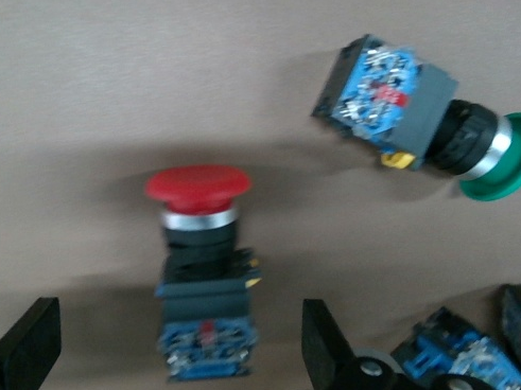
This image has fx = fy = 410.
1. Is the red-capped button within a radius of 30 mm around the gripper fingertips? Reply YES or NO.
NO
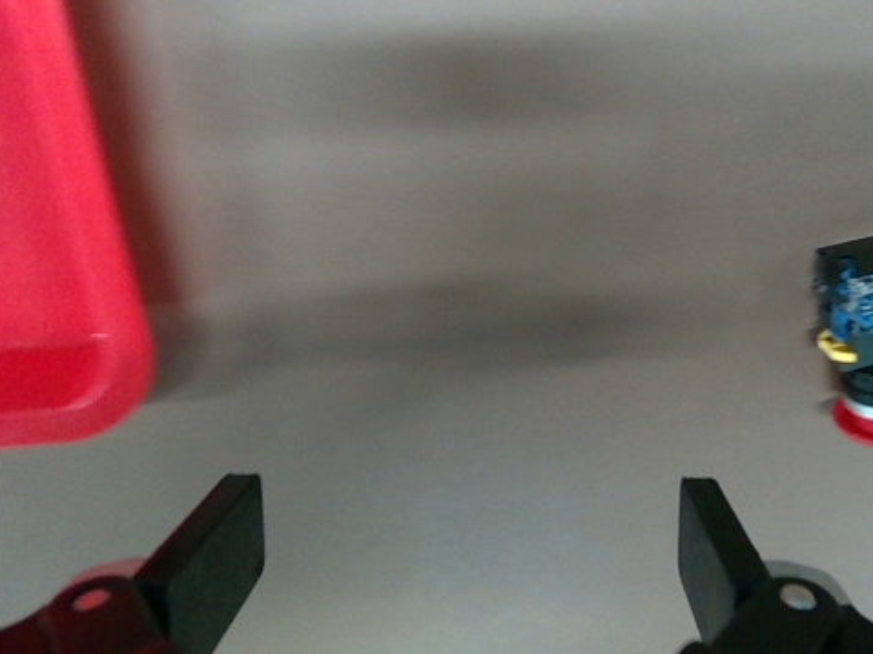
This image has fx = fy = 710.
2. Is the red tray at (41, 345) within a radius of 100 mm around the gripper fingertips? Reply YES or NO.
NO
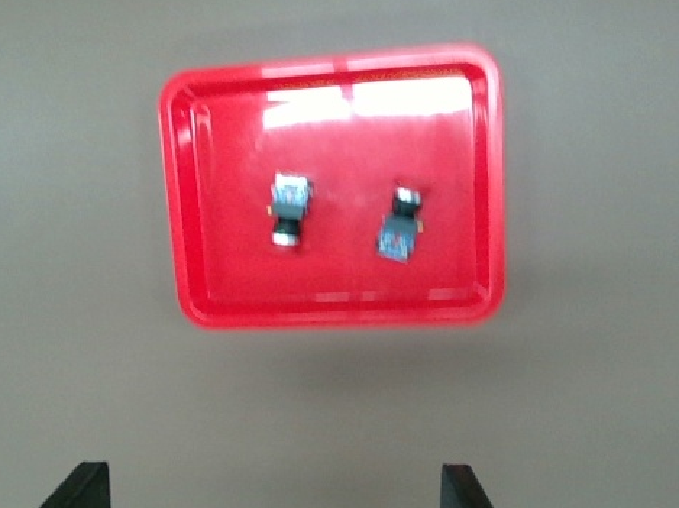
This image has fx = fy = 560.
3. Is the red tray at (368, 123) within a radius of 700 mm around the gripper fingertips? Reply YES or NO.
YES
